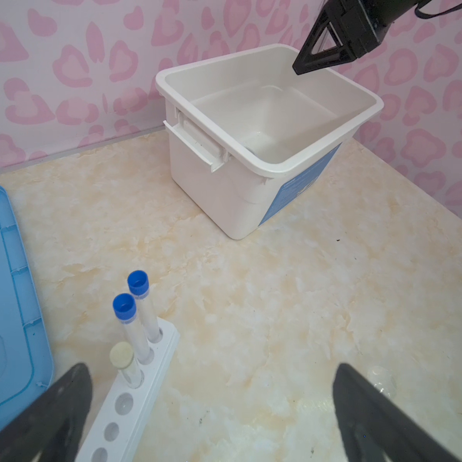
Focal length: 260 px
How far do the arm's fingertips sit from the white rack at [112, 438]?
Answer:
21.4 cm from the fingertips.
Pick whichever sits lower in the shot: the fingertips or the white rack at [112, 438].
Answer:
The white rack at [112, 438] is lower in the shot.
